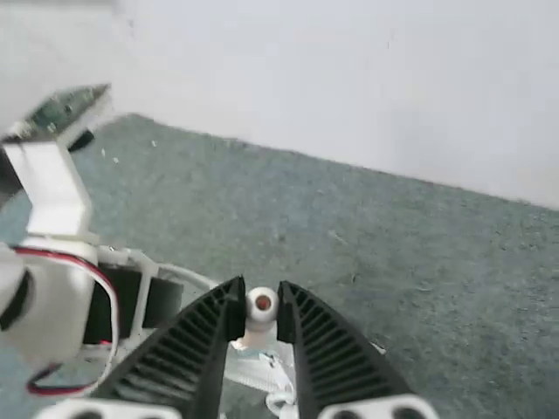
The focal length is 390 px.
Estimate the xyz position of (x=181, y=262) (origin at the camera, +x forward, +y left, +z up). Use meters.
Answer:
(0.490, 0.133, -0.065)

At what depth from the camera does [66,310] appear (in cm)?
15.5

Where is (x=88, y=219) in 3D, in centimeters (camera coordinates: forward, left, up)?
(16.6, 8.4, -0.4)

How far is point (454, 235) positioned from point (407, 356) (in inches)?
6.58

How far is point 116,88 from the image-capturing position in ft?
2.268

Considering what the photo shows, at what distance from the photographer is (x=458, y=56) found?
39.3 centimetres

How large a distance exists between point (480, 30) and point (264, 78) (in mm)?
264

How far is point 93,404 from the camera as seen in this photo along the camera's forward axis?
7.1cm

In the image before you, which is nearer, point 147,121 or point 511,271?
point 511,271

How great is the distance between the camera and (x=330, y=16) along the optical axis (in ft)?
1.392

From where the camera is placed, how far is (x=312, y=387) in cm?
8.6

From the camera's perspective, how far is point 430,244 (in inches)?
18.03

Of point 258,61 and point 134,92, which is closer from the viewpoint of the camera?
point 258,61

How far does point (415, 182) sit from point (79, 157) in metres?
0.544

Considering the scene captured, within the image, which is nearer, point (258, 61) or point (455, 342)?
point (455, 342)

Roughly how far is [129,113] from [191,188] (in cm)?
25.8

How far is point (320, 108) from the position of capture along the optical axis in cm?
51.7

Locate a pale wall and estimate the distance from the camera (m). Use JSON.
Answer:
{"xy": [349, 78], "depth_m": 0.466}
